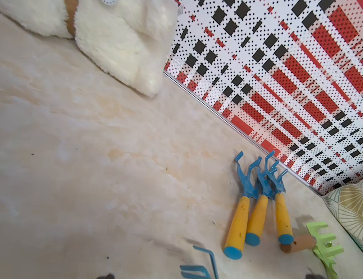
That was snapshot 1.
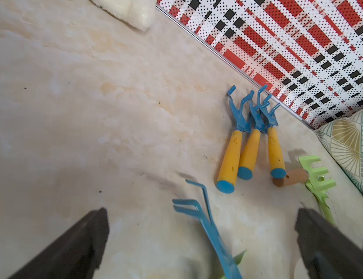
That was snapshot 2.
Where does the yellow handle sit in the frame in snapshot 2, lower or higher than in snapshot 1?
higher
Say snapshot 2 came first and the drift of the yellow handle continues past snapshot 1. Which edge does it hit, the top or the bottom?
the bottom
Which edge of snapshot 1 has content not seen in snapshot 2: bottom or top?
top
